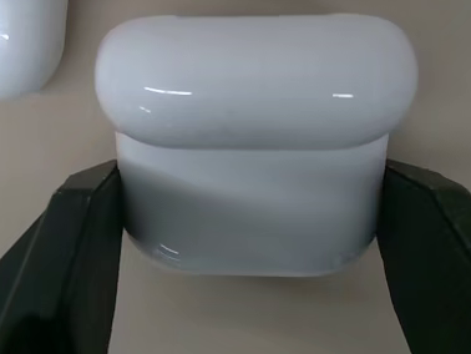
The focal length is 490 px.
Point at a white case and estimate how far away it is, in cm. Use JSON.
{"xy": [253, 124], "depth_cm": 7.6}
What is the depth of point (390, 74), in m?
0.073
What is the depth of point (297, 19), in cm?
7.7
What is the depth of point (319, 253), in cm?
8.9
